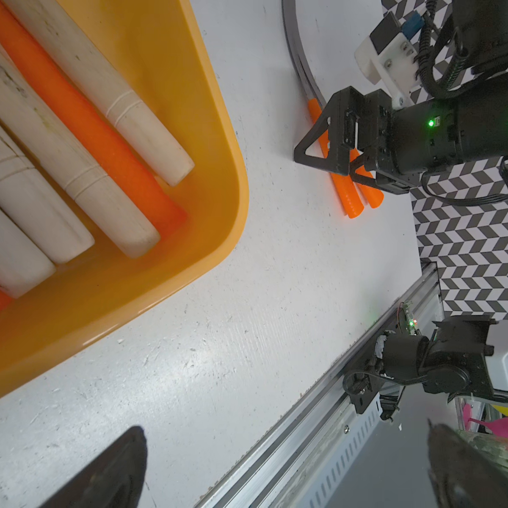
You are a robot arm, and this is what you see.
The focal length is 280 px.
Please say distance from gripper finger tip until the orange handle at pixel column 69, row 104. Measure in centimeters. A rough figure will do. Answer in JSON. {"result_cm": 18}
